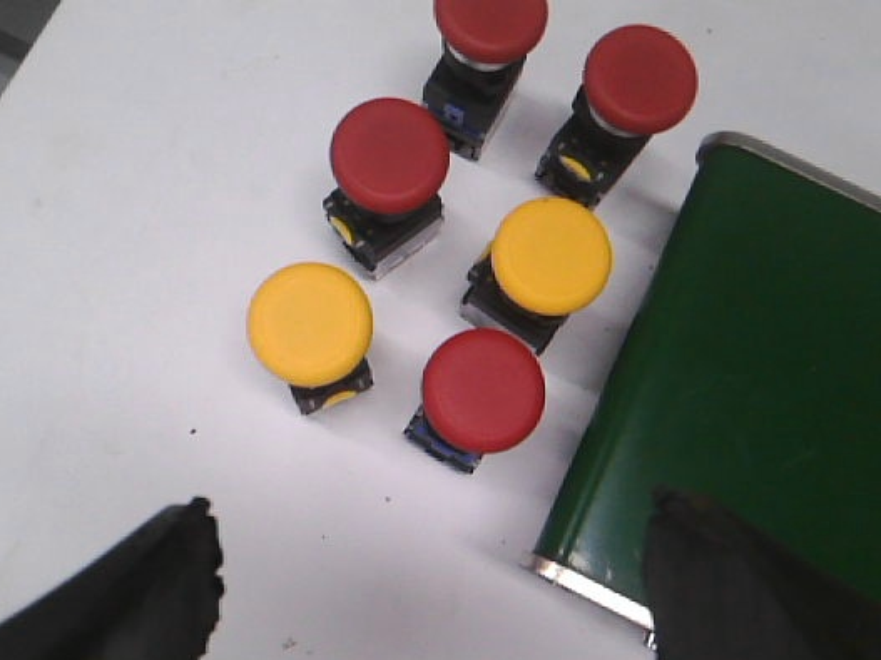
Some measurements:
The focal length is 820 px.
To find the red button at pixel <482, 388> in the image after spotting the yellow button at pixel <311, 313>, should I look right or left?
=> Right
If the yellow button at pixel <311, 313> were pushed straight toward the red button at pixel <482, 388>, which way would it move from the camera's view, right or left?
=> Right
